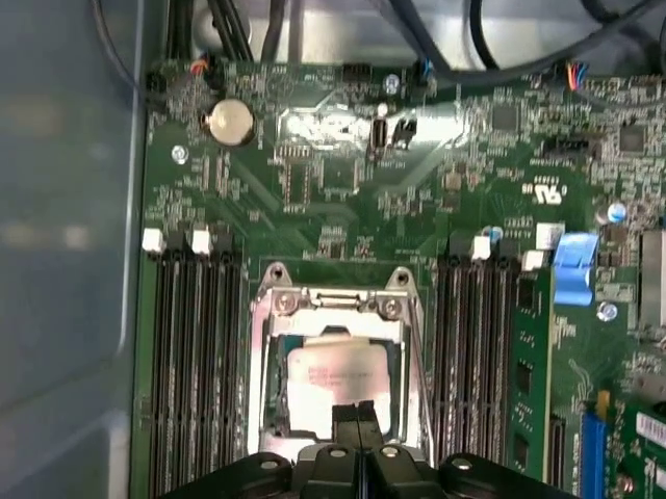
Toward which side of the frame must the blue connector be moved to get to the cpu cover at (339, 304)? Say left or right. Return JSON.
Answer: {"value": "left"}
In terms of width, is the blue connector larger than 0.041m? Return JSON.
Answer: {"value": false}
